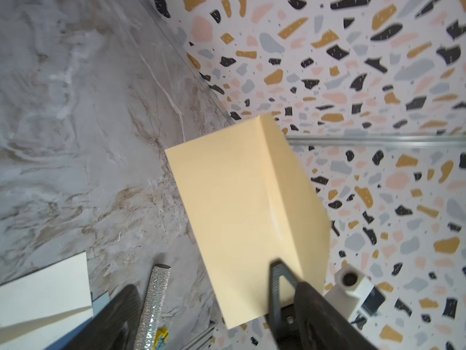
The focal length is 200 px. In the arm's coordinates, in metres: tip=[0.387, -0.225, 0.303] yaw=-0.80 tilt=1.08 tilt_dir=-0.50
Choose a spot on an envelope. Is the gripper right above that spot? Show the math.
Envelope: at (231, 212)
Where the gripper would land: (7, 203)
Gap right in the picture ~ 0.113 m
Gap up in the picture ~ -0.005 m
Picture right, in the arm's axes = (cos(yaw), sin(yaw)) = (cos(-0.80), sin(-0.80)) = (0.697, -0.717)
Picture up, in the arm's axes = (-sin(yaw), cos(yaw)) = (0.717, 0.697)
Move = gap right * picture right + gap up * picture up = 0.113 * (0.697, -0.717) + (-0.005) * (0.717, 0.697) = (0.075, -0.085) m
Goal = tip + move = (0.387, -0.225) + (0.075, -0.085) = (0.462, -0.310) m
Distance to move = sqrt(0.075**2 + (-0.085)**2) = 0.113 m
Lined up (within 0.02 m)? 0.113 >= 0.02, so no
